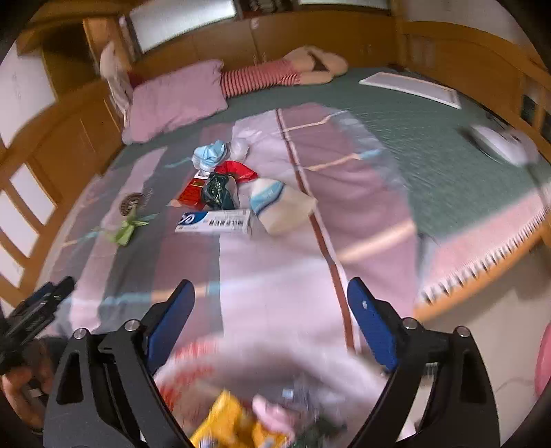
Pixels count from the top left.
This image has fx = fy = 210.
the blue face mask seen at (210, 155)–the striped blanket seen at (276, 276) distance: 24 cm
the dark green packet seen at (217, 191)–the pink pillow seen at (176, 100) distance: 77 cm
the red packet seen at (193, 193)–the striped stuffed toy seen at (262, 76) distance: 86 cm
